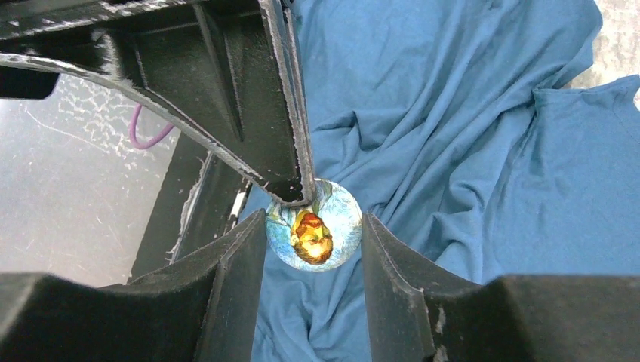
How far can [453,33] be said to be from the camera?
1.147 ft

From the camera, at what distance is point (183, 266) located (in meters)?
0.09

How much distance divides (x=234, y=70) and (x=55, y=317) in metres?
0.10

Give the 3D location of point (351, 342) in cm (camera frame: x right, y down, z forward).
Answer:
(2.6, 16.6, 33.2)

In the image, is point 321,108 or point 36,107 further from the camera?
point 36,107

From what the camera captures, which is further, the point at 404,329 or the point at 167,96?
the point at 167,96

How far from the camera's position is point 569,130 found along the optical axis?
31.0 cm

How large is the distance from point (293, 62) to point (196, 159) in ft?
1.09

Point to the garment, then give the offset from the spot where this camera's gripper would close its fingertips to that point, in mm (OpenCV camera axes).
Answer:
[468, 151], offset (150, -47, 181)

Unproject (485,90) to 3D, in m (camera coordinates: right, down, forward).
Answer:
(0.167, -0.093, 0.342)

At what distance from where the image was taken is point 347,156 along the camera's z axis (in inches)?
14.17

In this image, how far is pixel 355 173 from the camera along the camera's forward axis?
0.34 metres

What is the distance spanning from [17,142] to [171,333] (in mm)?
636

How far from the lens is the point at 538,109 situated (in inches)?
12.42

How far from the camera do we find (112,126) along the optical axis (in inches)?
18.16

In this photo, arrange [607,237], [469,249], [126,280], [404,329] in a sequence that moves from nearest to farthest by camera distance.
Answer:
[404,329], [469,249], [607,237], [126,280]

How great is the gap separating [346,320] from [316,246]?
0.22m

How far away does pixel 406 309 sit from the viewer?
2.47 inches
